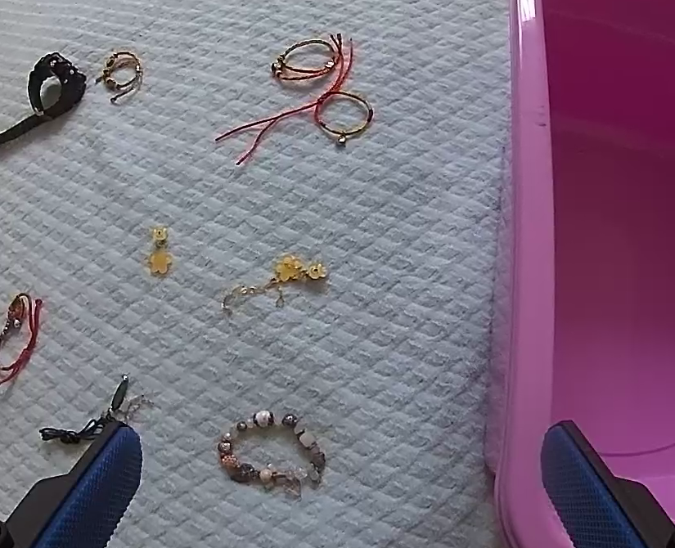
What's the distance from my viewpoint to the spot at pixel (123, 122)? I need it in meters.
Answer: 0.443 meters
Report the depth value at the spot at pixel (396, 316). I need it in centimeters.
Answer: 36.4 centimeters
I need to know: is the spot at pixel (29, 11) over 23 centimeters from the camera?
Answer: yep
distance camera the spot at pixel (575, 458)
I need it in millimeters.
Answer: 94 millimeters
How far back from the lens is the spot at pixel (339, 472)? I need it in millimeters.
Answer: 335 millimeters
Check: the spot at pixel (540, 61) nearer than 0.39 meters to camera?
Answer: yep
